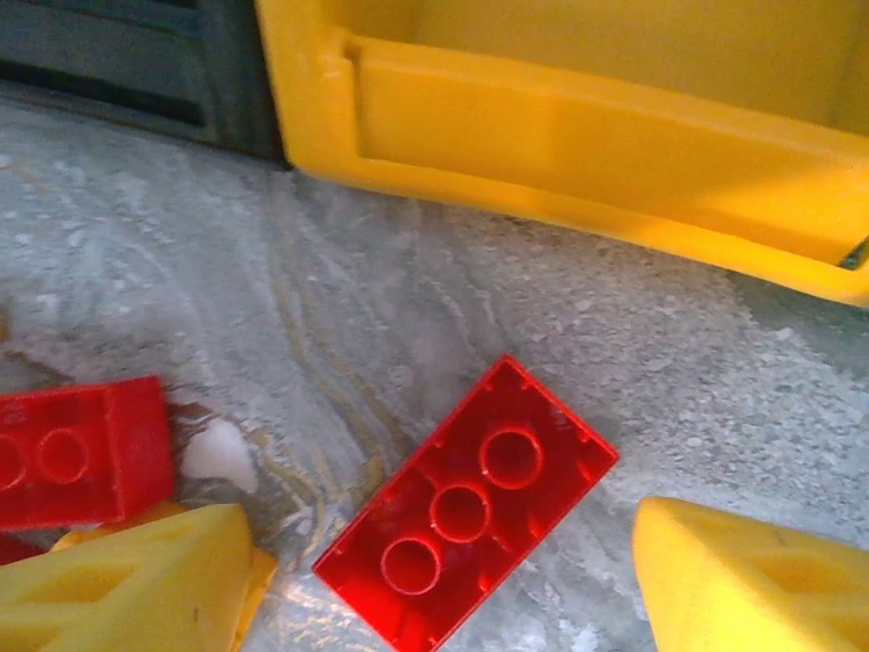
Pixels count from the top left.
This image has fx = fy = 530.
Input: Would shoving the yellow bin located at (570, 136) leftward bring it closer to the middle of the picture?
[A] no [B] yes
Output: [B]
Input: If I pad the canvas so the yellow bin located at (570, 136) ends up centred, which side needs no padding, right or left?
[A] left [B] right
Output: [A]
